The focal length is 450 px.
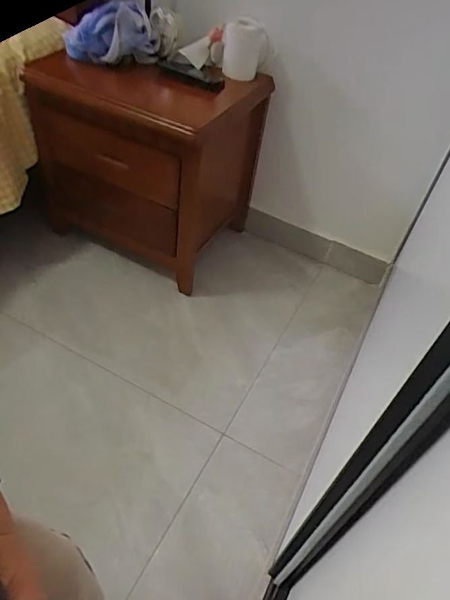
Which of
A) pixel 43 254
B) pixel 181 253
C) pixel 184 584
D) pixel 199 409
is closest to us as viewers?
pixel 184 584

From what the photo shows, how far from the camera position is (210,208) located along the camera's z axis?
1.413 metres

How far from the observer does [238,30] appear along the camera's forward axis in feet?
3.364

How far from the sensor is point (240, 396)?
1.067 m

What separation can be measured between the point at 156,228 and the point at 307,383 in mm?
539

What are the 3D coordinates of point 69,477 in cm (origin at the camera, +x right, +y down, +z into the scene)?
(-30.4, 34.7, 88.6)

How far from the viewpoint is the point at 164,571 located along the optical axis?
0.803 metres

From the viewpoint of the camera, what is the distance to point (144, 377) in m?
1.069

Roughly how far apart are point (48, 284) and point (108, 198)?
0.292 meters

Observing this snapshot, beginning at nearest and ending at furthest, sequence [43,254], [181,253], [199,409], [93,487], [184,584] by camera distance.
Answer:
1. [184,584]
2. [93,487]
3. [199,409]
4. [181,253]
5. [43,254]

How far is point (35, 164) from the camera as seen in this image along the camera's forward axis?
1162 mm

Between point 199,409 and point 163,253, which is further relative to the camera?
point 163,253

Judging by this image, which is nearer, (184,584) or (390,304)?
(184,584)

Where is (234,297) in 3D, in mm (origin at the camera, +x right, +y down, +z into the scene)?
(28, -7, 1278)

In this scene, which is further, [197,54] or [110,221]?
[110,221]

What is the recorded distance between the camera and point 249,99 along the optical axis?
43.50 inches

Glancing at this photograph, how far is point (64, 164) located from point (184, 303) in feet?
1.527

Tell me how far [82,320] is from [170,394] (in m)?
0.320

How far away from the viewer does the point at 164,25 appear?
3.382 ft

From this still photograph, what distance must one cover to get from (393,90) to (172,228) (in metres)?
0.588

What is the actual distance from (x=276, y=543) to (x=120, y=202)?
0.838 m

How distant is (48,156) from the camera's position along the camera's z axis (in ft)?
3.712

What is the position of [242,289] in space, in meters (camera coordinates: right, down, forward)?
(0.051, -0.030, 1.303)
